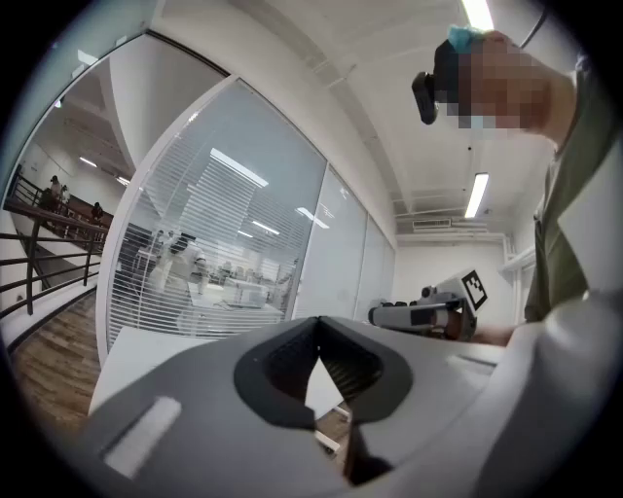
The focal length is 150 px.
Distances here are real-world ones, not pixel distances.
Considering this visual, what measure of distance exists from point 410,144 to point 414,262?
2.72 metres

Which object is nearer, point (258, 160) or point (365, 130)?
point (258, 160)

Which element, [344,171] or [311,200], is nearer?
[311,200]

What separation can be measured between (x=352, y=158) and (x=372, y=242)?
4.180ft

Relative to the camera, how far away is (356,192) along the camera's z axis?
177.8 centimetres

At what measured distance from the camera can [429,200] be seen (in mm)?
2688

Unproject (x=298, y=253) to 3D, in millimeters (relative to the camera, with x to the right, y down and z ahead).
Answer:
(-115, 46, 1080)

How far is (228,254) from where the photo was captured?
720 millimetres

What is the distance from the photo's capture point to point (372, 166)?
229.4cm

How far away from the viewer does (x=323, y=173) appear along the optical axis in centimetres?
129.8

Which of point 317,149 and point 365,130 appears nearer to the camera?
point 317,149

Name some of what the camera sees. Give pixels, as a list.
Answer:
- glass wall [235, 175]

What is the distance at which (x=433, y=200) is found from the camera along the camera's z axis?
2.65 meters

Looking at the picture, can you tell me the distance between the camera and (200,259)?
61.1 centimetres

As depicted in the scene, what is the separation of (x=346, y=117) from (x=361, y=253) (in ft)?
6.51

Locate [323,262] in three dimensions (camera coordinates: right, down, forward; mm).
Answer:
(86, 132, 1284)

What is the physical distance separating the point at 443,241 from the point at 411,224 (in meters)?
0.95

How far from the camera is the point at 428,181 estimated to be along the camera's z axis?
2.26m
